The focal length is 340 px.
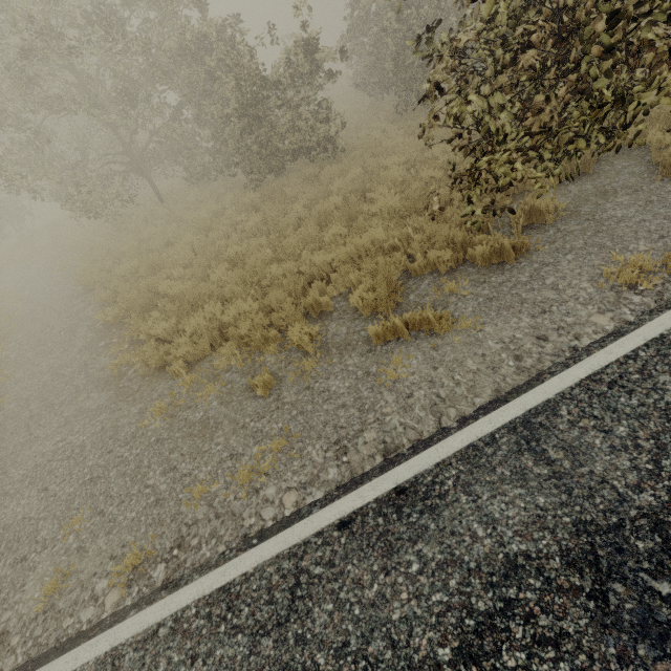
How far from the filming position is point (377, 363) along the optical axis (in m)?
4.48

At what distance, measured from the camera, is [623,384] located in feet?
10.0

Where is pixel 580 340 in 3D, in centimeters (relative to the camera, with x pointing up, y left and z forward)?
(-5, -270, 370)

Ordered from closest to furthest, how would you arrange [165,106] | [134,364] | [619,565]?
1. [619,565]
2. [134,364]
3. [165,106]

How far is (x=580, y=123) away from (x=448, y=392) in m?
3.07

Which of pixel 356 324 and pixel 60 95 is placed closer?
pixel 356 324

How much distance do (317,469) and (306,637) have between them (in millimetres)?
1405

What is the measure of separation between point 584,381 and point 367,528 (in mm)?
2457

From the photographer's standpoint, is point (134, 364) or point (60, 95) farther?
point (60, 95)

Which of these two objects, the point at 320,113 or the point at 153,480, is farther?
the point at 320,113

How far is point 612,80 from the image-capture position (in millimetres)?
2740

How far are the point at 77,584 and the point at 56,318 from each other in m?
10.1

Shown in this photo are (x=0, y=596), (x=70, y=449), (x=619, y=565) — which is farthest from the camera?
(x=70, y=449)

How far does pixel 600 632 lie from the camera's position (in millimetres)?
1994

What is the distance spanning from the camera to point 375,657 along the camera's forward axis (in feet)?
7.39

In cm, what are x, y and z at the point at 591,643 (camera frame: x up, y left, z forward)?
(-181, -151, 198)

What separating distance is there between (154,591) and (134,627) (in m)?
0.29

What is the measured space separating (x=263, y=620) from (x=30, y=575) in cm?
326

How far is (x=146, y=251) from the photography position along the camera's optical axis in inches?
453

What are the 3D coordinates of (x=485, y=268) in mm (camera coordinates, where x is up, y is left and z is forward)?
(1024, -2314, 5160)

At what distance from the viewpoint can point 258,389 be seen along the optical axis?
4.57 m

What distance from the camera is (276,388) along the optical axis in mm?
4785

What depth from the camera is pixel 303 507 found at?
3.33 m
